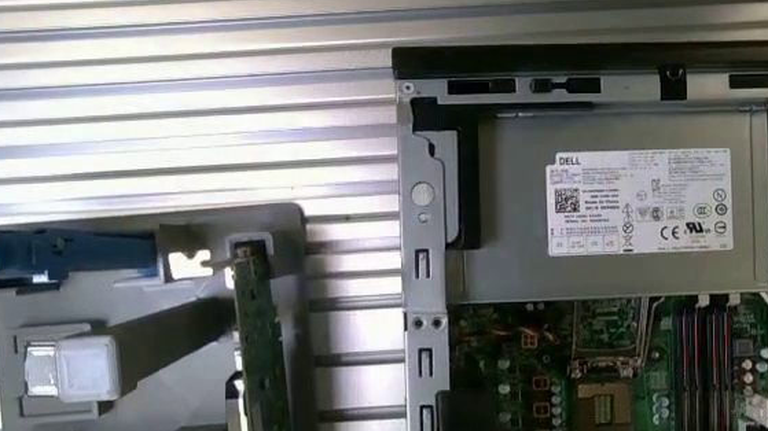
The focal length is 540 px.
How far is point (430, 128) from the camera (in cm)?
20.8
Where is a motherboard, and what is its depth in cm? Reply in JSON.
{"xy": [533, 387], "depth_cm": 36.1}
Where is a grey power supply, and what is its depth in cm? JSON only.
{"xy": [602, 223], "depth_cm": 22.3}
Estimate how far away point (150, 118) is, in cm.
37.5
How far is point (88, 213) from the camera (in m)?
0.376
